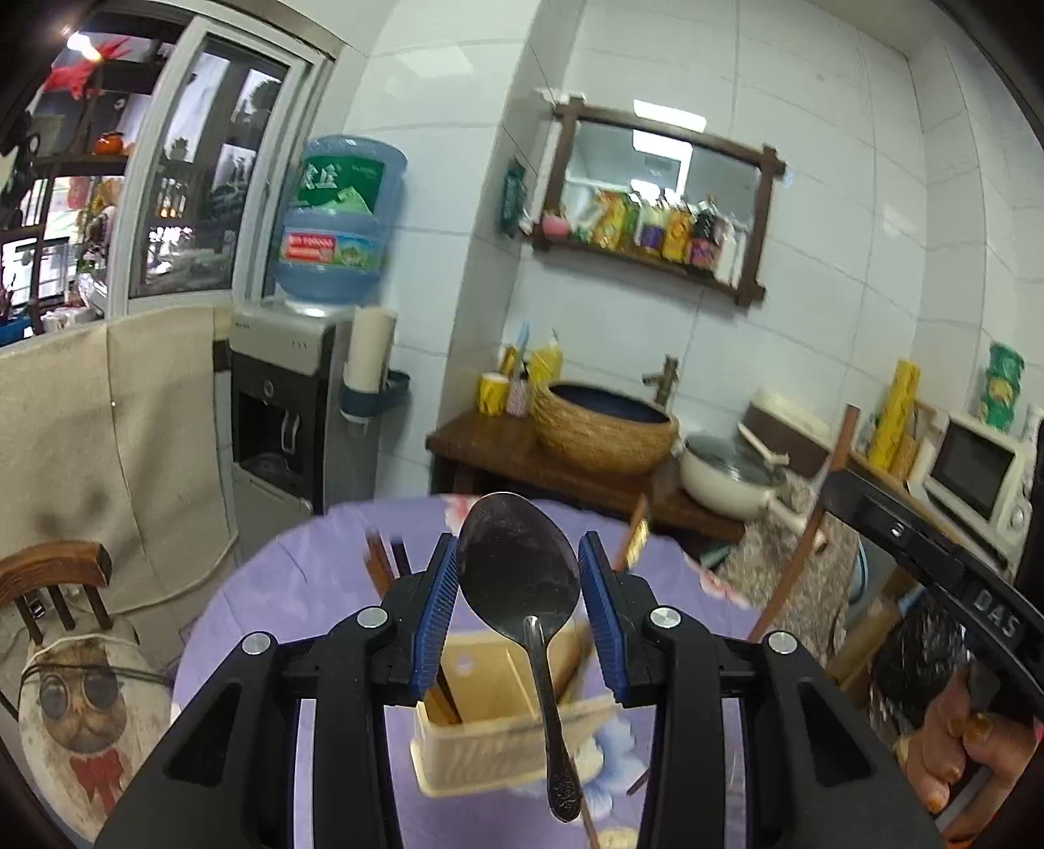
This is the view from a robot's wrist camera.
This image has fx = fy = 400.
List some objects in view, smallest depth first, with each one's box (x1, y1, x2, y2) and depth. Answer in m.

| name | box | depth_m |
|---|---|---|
| wooden chopstick | [365, 532, 462, 724] | 0.188 |
| cream plastic basket | [410, 621, 616, 797] | 0.194 |
| blue water bottle | [275, 135, 407, 305] | 0.683 |
| white cooking pot | [680, 434, 806, 536] | 0.796 |
| water dispenser | [230, 302, 408, 558] | 0.820 |
| woven basin sink | [532, 381, 678, 474] | 0.879 |
| wood framed mirror | [532, 97, 786, 309] | 0.985 |
| yellow cup | [478, 372, 510, 417] | 1.182 |
| yellow soap bottle | [529, 330, 563, 394] | 1.221 |

